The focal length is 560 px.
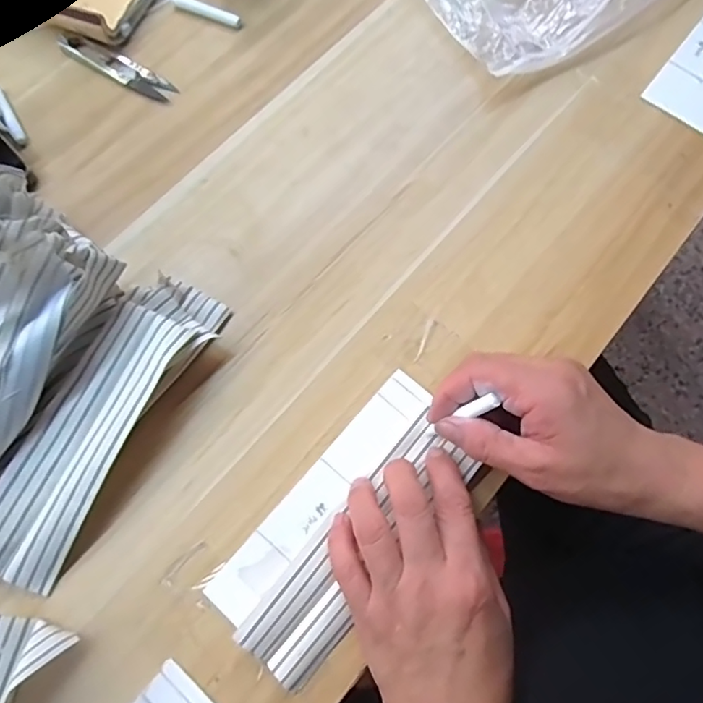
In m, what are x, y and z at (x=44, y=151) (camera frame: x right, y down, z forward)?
(-0.225, -0.147, 0.410)

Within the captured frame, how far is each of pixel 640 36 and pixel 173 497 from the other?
48.6cm

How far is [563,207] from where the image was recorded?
39.8 cm

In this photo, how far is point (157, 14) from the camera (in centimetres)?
45.2

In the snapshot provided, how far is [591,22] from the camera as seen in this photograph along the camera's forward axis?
43.6cm

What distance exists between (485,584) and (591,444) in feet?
0.295

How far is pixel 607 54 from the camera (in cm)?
43.9

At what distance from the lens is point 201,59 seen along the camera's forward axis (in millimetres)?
437

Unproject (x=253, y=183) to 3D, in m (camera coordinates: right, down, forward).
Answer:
(-0.070, -0.120, 0.400)

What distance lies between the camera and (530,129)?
417mm

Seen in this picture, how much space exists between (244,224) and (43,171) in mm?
154

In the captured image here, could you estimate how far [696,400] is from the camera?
3.672ft

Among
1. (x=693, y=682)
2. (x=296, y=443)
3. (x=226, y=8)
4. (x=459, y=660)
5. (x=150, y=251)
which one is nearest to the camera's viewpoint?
(x=693, y=682)

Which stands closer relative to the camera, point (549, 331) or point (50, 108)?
point (549, 331)

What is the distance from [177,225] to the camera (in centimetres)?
39.3

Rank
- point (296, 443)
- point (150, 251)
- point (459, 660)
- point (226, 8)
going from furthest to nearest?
1. point (226, 8)
2. point (150, 251)
3. point (296, 443)
4. point (459, 660)

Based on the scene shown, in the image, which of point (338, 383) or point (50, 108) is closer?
point (338, 383)

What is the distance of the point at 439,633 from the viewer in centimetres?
27.7

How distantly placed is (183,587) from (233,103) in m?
0.343

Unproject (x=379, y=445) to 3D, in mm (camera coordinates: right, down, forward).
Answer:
(17, 58, 346)

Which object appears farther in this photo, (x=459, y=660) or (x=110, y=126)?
(x=110, y=126)

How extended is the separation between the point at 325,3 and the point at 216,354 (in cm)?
31.2

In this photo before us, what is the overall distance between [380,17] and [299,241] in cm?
21.3
